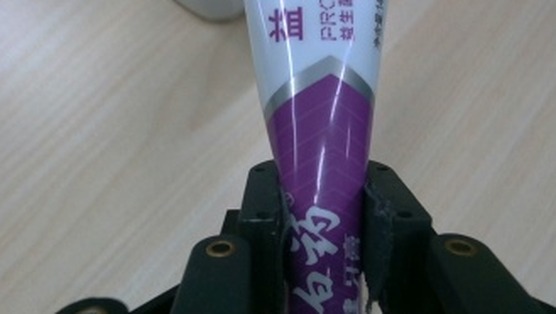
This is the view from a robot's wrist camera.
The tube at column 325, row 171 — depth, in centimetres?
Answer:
8 centimetres.
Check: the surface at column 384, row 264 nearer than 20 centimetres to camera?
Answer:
Yes.
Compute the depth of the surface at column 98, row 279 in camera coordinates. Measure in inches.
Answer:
7 inches.
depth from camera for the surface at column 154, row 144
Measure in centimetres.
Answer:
19 centimetres.
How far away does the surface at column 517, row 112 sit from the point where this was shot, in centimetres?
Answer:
19 centimetres.
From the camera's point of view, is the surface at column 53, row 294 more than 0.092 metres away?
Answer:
Yes.
